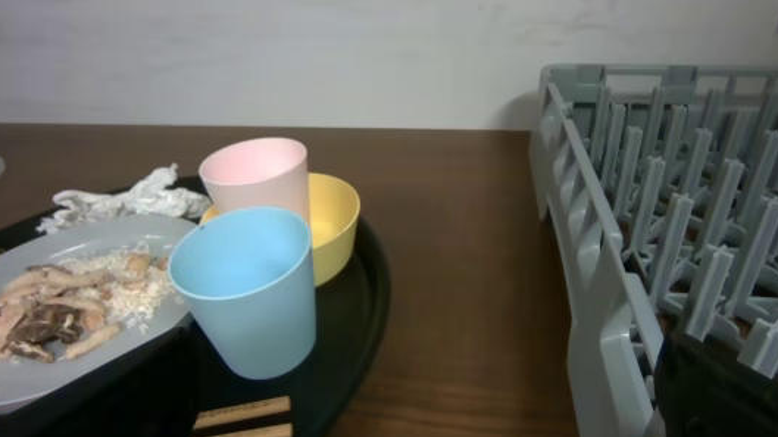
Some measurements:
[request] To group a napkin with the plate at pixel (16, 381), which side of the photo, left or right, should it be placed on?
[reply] left
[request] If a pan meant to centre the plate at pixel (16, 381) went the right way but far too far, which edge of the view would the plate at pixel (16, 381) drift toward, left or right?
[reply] right
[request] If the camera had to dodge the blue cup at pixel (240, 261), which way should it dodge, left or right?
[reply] right
